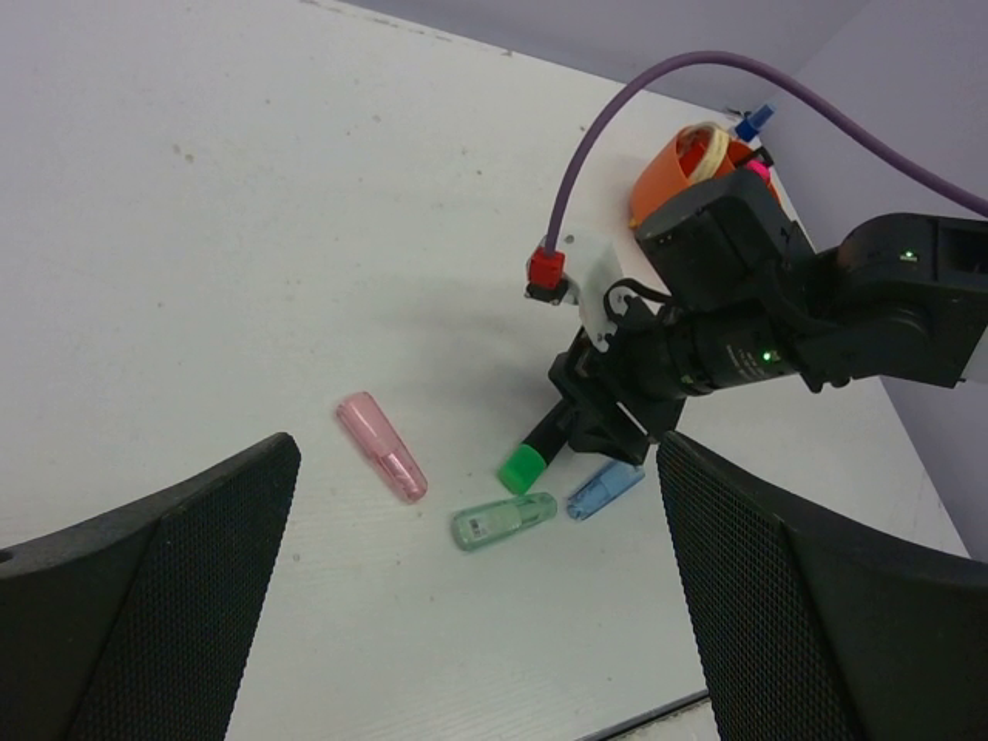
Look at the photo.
> L/R offset to the blue highlighter located at (615, 477) from the tips? Tell me briefly.
Something like 10.0 cm right.
> L/R offset to the pink highlighter located at (358, 412) from the tips? Tell me briefly.
Something like 9.1 cm left.
> L/R offset to the green highlighter located at (544, 443) from the tips? Tell me briefly.
Something like 4.1 cm right.
> What's the range from the camera to the blue highlighter located at (615, 477)? Tell me briefly.
49.0 cm or so.
> How much more forward travel do the fingers need to be level with the green highlighter located at (544, 443)? Tell me briefly.
I'd say 18.9 cm.
